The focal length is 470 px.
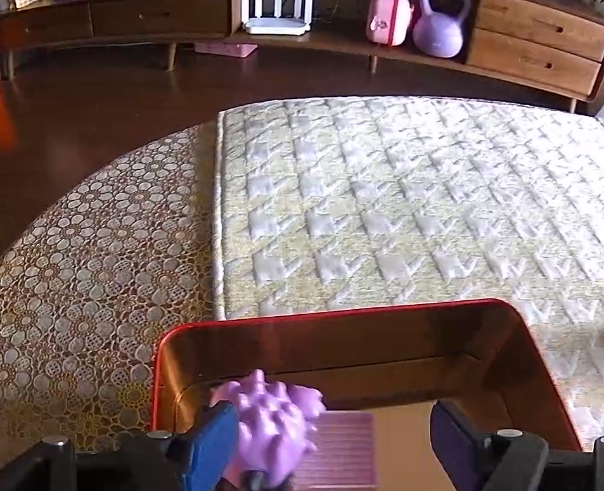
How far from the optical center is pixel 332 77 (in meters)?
1.716

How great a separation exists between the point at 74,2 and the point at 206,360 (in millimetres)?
1862

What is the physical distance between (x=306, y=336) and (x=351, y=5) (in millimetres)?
1810

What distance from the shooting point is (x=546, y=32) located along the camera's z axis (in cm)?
135.9

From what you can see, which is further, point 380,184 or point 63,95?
point 63,95

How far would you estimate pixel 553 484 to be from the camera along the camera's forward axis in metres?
0.079

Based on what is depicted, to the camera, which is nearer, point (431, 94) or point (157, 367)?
point (157, 367)

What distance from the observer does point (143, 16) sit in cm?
156.2

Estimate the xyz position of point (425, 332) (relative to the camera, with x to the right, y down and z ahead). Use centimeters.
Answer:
(6.5, 4.5, 24.1)

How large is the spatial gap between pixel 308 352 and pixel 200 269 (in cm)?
12.5

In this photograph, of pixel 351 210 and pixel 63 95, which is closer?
pixel 351 210

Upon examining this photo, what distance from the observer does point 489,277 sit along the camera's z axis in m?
0.329

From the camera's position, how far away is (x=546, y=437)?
0.642 ft

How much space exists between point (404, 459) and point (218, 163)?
0.957ft

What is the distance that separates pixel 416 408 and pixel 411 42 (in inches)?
63.26

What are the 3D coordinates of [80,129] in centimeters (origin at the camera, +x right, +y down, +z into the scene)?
(-74.9, -40.5, 145.3)

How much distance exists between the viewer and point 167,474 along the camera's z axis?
0.079 meters

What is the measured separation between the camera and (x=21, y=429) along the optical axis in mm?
232

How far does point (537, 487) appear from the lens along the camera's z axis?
7.2 centimetres

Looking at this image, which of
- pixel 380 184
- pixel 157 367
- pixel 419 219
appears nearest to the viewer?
pixel 157 367

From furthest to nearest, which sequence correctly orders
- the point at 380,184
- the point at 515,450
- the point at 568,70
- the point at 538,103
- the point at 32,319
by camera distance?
the point at 538,103, the point at 568,70, the point at 380,184, the point at 32,319, the point at 515,450

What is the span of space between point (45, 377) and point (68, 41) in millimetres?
1845

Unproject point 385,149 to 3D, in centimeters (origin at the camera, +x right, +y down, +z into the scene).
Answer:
(7.7, -9.2, 44.0)
